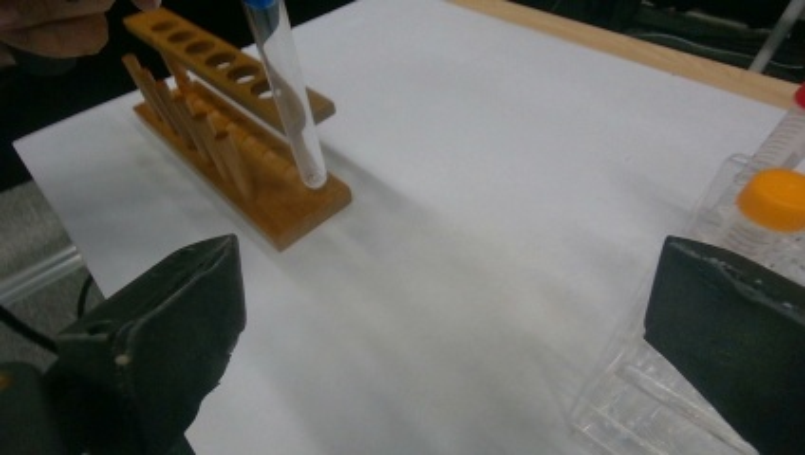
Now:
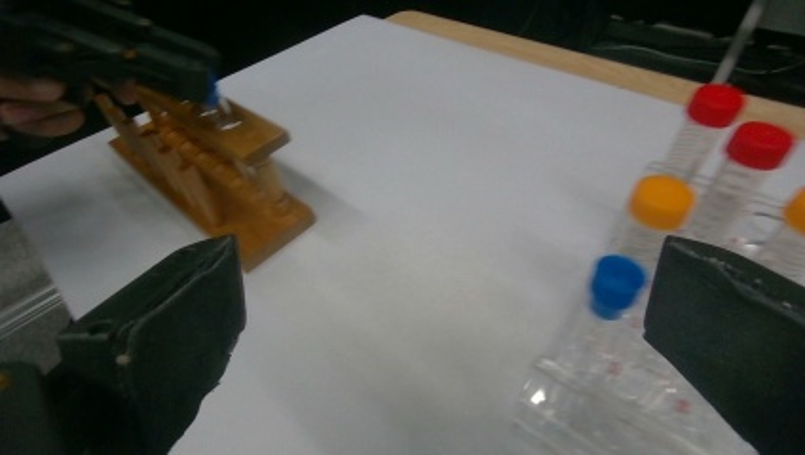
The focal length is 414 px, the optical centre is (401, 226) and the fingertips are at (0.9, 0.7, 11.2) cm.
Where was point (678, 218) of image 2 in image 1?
[803, 218]
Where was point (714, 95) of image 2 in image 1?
out of view
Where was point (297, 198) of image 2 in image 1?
[333, 175]
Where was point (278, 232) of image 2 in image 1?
[313, 209]
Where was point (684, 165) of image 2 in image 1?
[777, 160]
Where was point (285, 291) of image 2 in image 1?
[321, 272]
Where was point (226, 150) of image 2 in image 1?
[260, 121]
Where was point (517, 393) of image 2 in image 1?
[574, 396]
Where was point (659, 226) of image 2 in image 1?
[779, 226]
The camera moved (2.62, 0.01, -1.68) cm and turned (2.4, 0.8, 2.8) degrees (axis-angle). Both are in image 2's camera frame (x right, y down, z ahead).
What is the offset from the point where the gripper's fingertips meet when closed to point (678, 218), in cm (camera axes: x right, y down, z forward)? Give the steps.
Same point in image 1: (803, 218)
Lens distortion: small
With the camera's turn undone = (803, 218) rotated by (-2.4, -0.8, -2.8) degrees = (791, 216)
Shift in x = 791 - 678 = 113 px
Pixels from centre = 791 - 401 = 390 px
Depth = (focal length × move right - pixels from centre × move ahead) / shift = (414 × 2.62 - 390 × (-1.68)) / 113 = (1084.68 - (-655.2)) / 113 = 1739.88 / 113 = 15.4 cm
Right of the camera = (x - centre x) × depth / focal length = (678 - 401) × 15.4 / 414 = 10.3 cm
Down from the camera = (y - centre y) × depth / focal length = (218 - 226) × 15.4 / 414 = -0.3 cm
From the fingertips = (right, down, depth) - fingertips = (10.3, -0.3, 15.4) - (0.9, 0.7, 11.2) = (9.4, -1.0, 4.2) cm
Between the fingers? no
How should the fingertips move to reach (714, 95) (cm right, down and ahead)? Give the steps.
Same point in image 1: out of view, so can't triangulate
Depth by eye ≈ 18.6 cm
Right of the camera ≈ 14.2 cm
Down from the camera ≈ -6.0 cm
From the fingertips = (right, down, depth) - fingertips = (14.2, -6.0, 18.6) - (0.9, 0.7, 11.2) = (13.3, -6.7, 7.4) cm
Between the fingers? no
